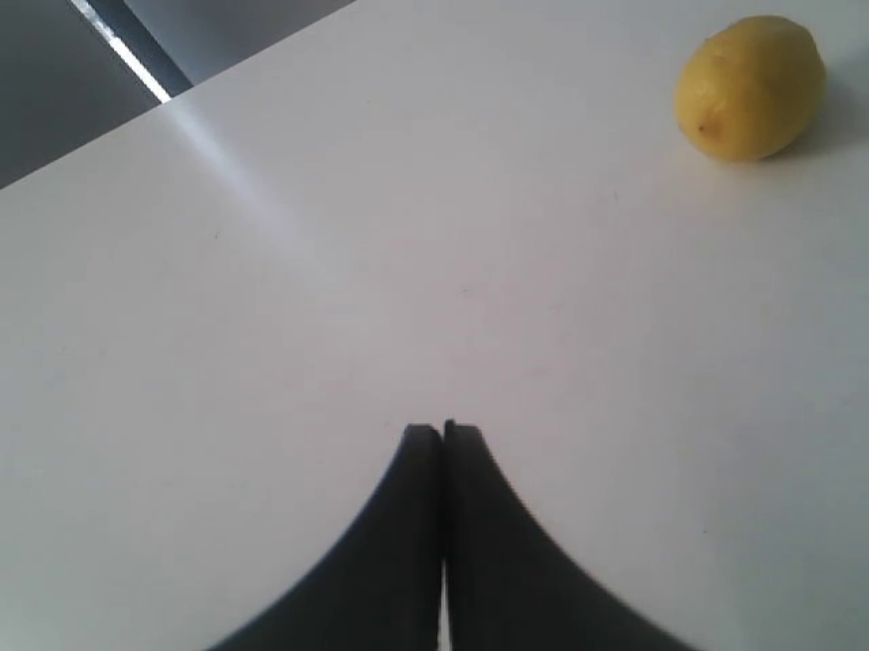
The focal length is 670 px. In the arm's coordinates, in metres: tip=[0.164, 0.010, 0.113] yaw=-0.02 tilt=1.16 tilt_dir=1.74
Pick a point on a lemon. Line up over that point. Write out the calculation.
Lemon: pixel (750, 88)
Going straight down, the gripper lands: below the image
Error right in the image ≈ 0.103 m
Error up in the image ≈ 0.184 m
Image right, in the arm's axes = (cos(yaw), sin(yaw)) = (cos(-0.02), sin(-0.02)) = (1.000, -0.020)
Image up, in the arm's axes = (-sin(yaw), cos(yaw)) = (0.020, 1.000)
Move = error right × image right + error up × image up = 0.103 × (1.000, -0.020) + 0.184 × (0.020, 1.000) = (0.107, 0.182) m
Target = tip + move = (0.164, 0.010) + (0.107, 0.182) = (0.271, 0.192) m
Length of the move = √(0.107² + 0.182²) = 0.211 m
Lined up already (within 0.02 m)? 0.211 ≥ 0.02, so no
